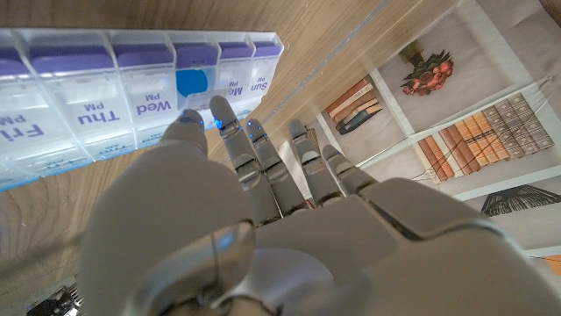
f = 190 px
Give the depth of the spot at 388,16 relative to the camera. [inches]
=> 10.9in.
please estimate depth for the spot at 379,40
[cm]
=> 33.8cm.
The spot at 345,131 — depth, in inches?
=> 21.8in.
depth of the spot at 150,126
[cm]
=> 15.4cm.
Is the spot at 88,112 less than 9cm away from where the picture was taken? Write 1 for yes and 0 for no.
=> 0
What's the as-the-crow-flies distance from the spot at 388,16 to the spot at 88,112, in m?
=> 0.356m.
